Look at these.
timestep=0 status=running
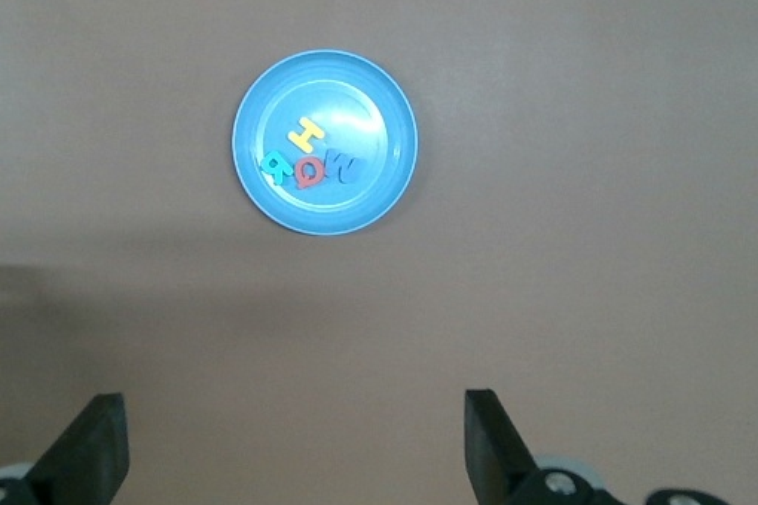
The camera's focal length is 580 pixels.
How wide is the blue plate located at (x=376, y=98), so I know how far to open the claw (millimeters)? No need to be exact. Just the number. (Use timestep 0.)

200

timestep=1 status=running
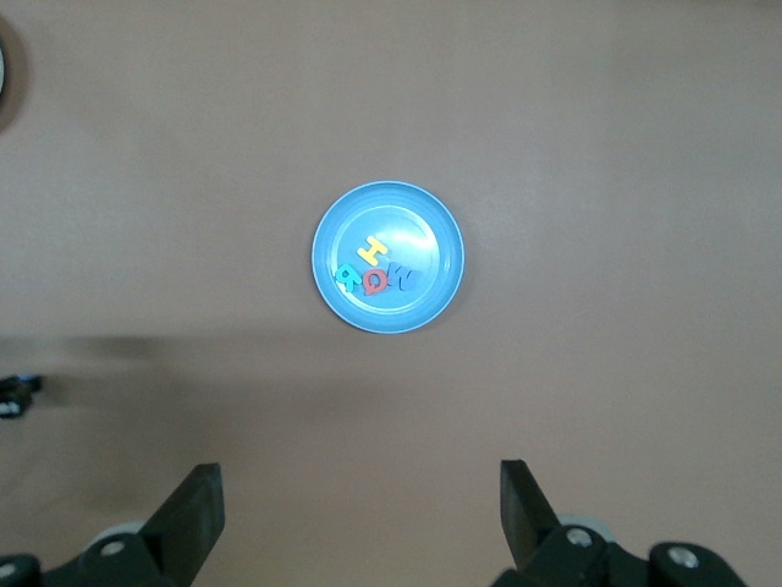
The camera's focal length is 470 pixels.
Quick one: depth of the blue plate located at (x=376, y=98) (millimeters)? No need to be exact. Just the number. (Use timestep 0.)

625

